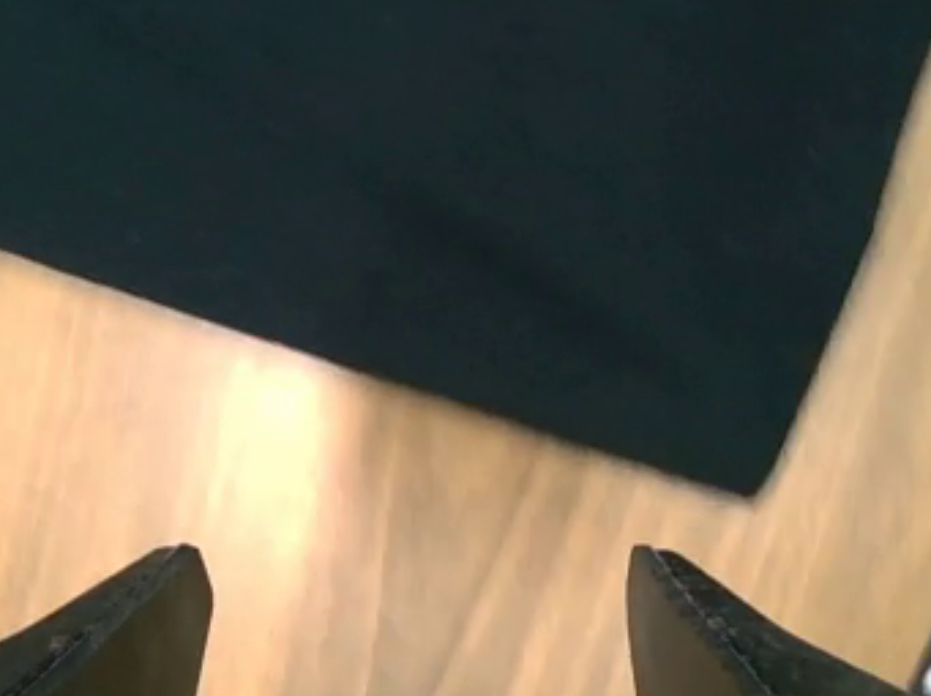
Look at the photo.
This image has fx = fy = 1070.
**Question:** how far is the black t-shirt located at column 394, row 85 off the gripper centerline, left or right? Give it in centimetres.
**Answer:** 0.6 cm to the left

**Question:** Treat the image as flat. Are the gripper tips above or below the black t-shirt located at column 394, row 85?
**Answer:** below

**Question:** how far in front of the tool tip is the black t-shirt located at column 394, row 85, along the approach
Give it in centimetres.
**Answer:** 10.7 cm

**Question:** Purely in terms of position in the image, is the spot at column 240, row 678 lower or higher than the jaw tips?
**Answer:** lower

